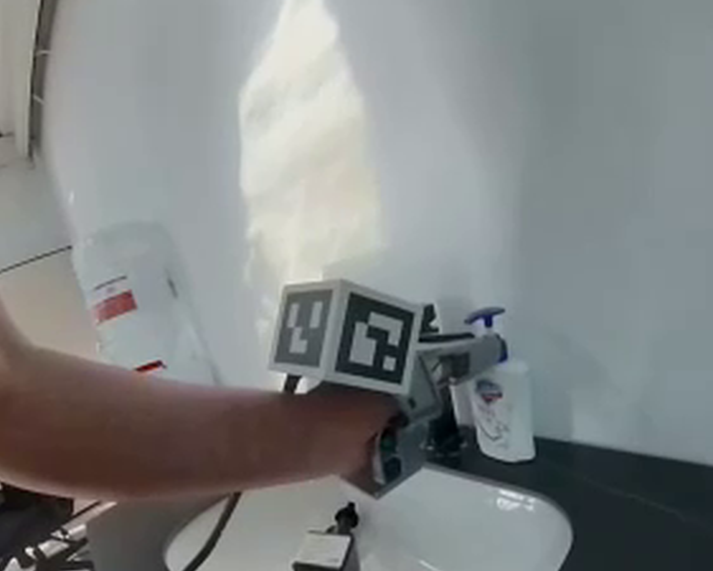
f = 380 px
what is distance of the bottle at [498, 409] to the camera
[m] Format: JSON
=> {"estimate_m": 0.372}
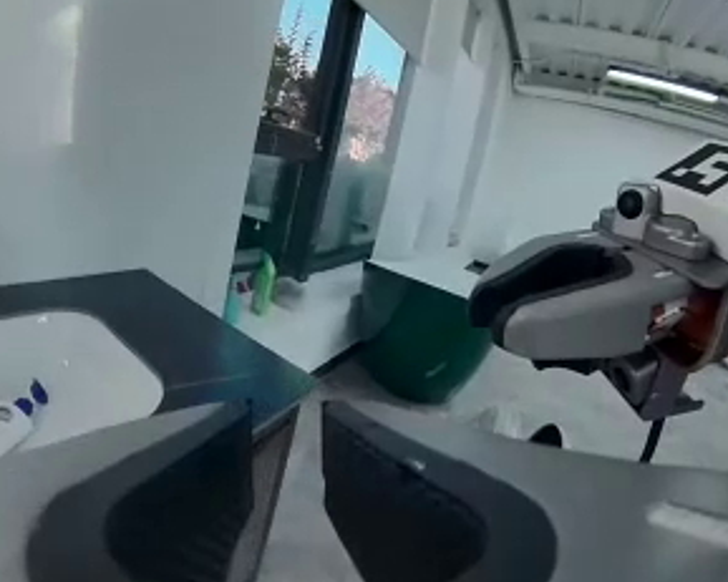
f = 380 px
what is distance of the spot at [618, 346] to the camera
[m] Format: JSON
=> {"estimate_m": 0.164}
